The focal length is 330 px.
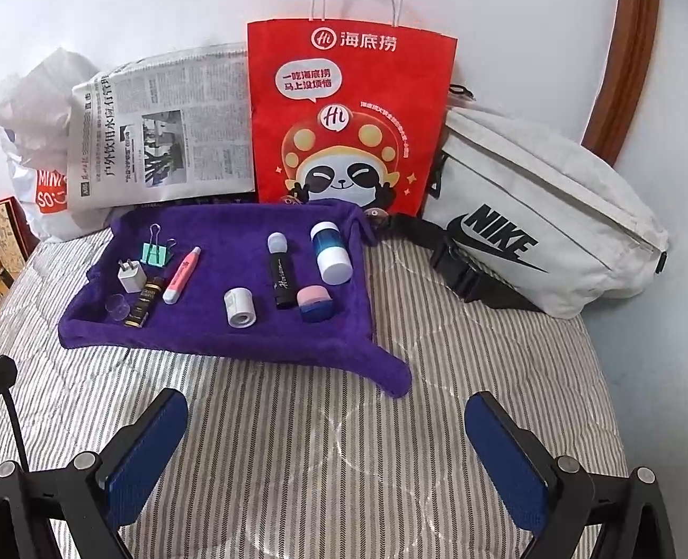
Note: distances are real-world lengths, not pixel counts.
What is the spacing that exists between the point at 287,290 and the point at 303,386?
0.353 feet

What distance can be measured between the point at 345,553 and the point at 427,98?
0.45 metres

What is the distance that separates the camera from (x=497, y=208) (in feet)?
1.16

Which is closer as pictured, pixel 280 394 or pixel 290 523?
pixel 290 523

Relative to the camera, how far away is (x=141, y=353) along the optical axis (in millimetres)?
293

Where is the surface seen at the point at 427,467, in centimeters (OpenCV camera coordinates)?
(7.6, 16.3, 24.4)

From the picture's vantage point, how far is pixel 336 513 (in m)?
0.21

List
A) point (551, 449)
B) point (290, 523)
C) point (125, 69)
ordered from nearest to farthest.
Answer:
1. point (290, 523)
2. point (551, 449)
3. point (125, 69)

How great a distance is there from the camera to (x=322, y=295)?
0.34m

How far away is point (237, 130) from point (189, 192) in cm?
10.8

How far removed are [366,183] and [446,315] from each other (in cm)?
19.3

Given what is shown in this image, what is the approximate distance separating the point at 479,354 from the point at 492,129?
0.26m

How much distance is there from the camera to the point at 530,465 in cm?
6.4

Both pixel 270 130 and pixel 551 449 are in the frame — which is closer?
pixel 551 449

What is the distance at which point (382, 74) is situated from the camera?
0.31 metres

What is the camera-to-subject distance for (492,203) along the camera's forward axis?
14.03 inches

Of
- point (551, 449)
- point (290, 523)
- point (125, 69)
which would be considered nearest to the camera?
point (290, 523)

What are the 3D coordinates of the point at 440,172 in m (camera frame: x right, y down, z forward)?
(0.127, -0.140, 0.398)

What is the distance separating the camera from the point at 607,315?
0.43 m

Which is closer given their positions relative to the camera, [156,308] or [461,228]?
[156,308]

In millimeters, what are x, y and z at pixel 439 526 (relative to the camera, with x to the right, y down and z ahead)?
(84, 204, 206)

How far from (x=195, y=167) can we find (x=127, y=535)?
0.43 metres

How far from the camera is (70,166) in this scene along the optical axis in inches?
11.50
